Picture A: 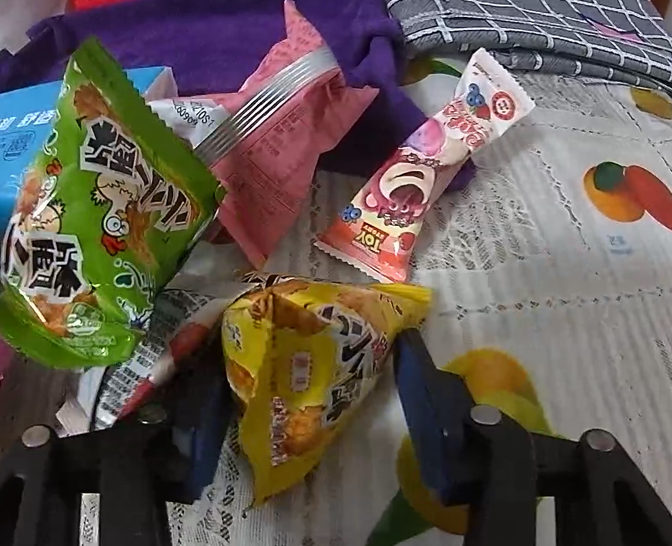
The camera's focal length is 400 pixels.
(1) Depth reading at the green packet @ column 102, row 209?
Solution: 8.1 cm.
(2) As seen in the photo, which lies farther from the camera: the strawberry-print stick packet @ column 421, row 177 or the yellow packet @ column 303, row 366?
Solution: The strawberry-print stick packet.
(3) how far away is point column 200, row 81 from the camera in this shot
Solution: 23.1 cm.
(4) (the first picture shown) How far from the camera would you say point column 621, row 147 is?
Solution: 20.4 cm.
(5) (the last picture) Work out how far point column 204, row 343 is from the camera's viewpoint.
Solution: 9.9 cm.
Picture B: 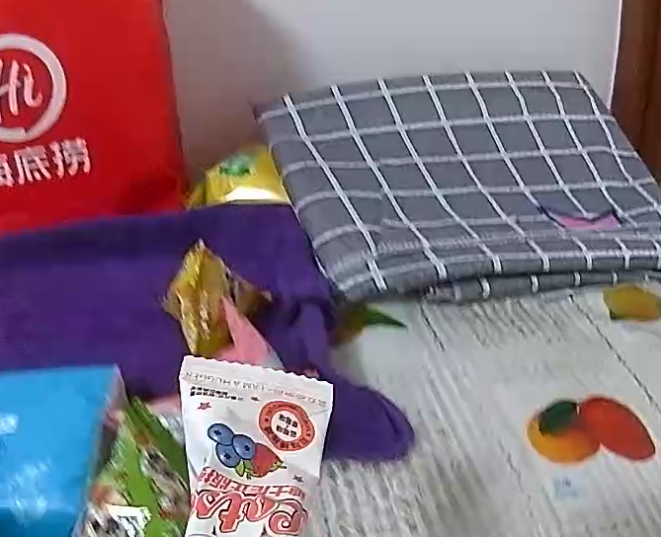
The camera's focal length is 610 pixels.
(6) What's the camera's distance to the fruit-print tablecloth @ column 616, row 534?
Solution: 25.0 cm.
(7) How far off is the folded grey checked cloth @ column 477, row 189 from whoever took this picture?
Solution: 48.5 cm.
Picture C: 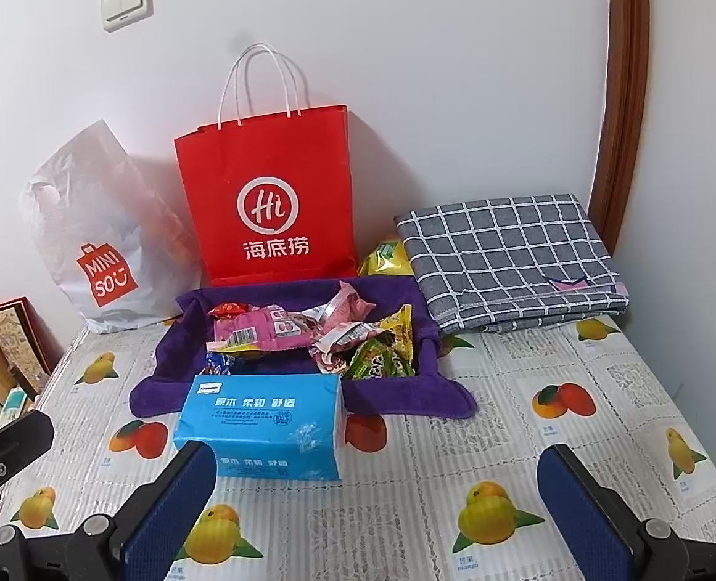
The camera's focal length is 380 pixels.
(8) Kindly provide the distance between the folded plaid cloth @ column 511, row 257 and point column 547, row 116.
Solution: 26.0 cm.
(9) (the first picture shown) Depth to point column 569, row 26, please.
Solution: 24.5 cm.
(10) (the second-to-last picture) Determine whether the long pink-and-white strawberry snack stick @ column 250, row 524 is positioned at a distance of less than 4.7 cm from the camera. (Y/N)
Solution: N.
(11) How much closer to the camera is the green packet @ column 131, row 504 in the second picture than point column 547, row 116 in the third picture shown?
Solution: 35.1 cm.
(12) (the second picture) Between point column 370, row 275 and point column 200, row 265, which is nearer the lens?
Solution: Point column 200, row 265.
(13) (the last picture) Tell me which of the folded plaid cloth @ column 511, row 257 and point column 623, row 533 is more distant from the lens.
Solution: The folded plaid cloth @ column 511, row 257.
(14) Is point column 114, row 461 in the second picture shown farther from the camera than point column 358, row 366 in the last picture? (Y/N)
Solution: N.
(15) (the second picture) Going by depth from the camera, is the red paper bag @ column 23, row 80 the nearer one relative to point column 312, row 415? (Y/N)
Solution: N.
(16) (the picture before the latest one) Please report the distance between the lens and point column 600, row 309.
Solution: 42.2 cm.
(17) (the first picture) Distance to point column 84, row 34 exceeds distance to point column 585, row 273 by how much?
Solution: 14.1 cm.
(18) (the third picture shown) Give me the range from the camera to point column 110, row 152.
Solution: 41.6 cm.
